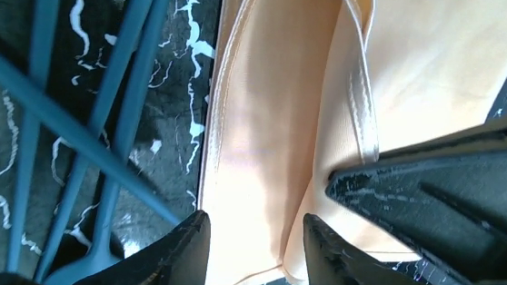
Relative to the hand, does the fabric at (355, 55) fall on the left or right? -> Right.
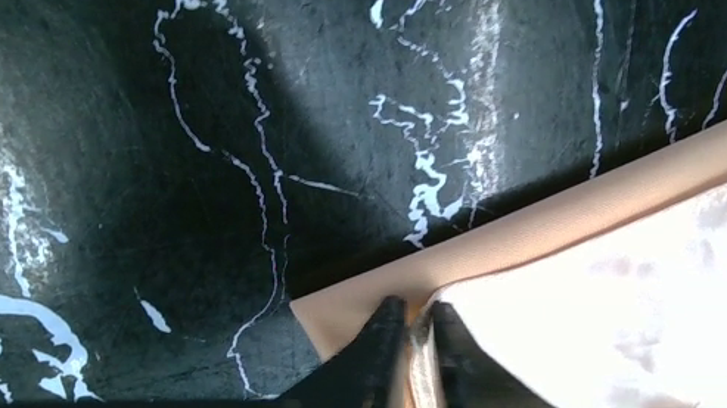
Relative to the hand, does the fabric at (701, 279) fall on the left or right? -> Right.
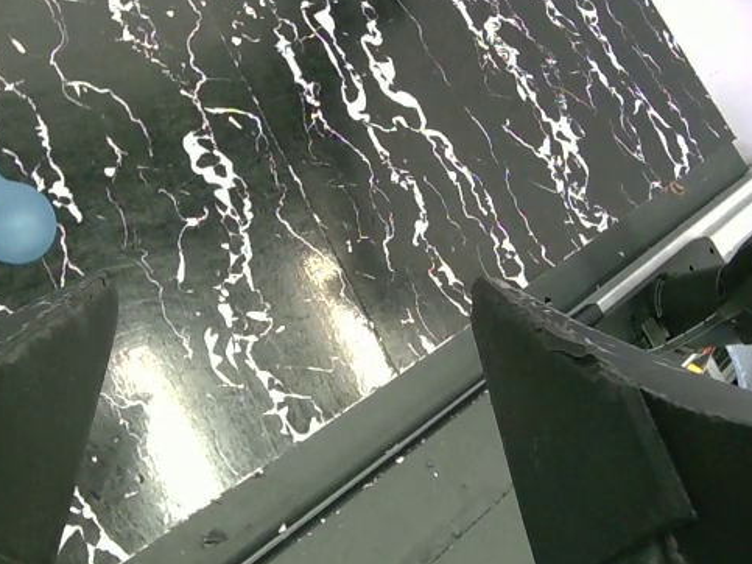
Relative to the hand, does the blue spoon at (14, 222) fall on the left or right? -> Left.
